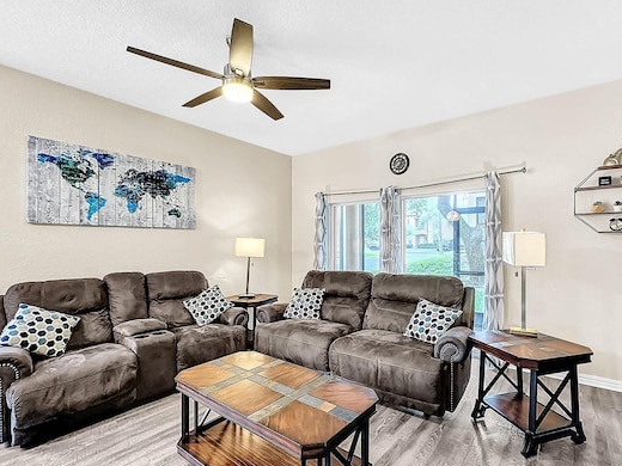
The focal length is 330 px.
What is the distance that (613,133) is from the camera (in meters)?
3.03

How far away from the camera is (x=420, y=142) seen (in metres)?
4.39

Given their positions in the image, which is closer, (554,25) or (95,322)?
(554,25)

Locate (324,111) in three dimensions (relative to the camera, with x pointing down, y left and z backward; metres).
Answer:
(-1.43, -0.18, -3.99)

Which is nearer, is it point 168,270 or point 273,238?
point 168,270

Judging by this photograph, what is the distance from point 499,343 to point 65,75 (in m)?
4.42

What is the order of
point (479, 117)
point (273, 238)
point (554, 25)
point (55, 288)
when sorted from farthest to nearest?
1. point (273, 238)
2. point (479, 117)
3. point (55, 288)
4. point (554, 25)

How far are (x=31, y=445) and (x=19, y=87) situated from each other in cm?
296

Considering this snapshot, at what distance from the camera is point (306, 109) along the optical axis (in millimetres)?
3936

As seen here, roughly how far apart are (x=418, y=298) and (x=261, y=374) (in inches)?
71.6

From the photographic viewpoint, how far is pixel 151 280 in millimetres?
3744

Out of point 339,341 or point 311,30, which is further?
point 339,341

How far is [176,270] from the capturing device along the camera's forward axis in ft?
13.9

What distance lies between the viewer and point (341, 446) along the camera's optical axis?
7.37 ft

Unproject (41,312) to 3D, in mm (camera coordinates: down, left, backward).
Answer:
(656, 2178, -2867)

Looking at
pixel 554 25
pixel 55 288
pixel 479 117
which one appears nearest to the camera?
pixel 554 25

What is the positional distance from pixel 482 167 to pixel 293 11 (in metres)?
2.76

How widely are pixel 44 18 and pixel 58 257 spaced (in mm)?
2030

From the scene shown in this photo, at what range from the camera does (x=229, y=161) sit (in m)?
4.93

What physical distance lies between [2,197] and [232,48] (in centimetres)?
254

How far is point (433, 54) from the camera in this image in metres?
2.72

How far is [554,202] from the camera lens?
10.9 feet

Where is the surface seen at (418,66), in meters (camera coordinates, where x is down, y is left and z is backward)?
(-1.47, -0.96, -2.92)
